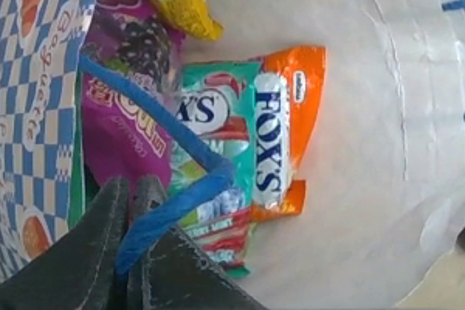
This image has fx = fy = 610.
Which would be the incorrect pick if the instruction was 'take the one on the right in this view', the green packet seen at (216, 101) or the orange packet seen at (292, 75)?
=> the green packet
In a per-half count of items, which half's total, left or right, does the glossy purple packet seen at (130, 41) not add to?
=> right
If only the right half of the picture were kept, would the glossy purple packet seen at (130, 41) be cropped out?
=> yes
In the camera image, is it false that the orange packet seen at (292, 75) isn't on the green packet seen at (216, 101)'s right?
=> yes
